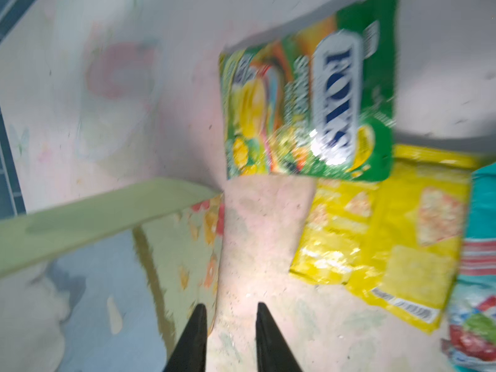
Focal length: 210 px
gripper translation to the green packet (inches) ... right: 2.8 / up: 3.3 / forward: 5.4
